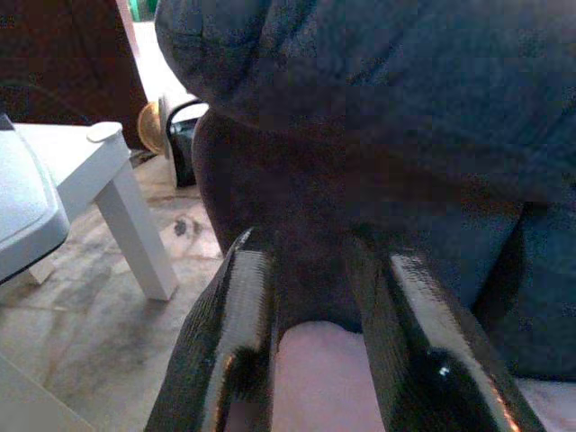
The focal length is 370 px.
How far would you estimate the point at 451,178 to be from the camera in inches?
8.16

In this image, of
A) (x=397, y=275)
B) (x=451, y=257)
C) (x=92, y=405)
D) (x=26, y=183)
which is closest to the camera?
(x=397, y=275)

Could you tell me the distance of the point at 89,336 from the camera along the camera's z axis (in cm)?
71.4

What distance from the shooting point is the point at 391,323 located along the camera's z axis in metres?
0.066

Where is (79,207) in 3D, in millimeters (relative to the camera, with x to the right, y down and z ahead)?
(-296, -10, 494)

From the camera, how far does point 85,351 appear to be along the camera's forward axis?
2.263 feet

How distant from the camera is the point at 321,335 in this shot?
0.330 metres

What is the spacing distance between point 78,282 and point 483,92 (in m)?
0.887

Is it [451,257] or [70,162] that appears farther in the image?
[70,162]

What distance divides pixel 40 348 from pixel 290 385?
2.095 feet

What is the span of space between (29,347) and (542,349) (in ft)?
2.774

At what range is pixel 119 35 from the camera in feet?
3.070

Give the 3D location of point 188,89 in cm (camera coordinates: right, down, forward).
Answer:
(-6.3, -7.4, 21.3)

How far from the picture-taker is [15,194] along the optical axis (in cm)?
34.3

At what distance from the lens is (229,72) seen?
17.9 centimetres

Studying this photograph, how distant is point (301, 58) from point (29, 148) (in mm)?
401

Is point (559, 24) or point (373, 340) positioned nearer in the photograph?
point (373, 340)

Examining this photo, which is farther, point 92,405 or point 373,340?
point 92,405

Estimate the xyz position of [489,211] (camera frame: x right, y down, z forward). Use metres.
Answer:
(0.128, -0.002, 0.238)

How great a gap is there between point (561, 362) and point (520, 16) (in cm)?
27.6

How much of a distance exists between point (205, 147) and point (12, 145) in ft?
0.995

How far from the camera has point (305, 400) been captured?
0.305m

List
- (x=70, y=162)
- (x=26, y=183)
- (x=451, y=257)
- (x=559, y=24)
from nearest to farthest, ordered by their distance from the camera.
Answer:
(x=559, y=24)
(x=451, y=257)
(x=26, y=183)
(x=70, y=162)
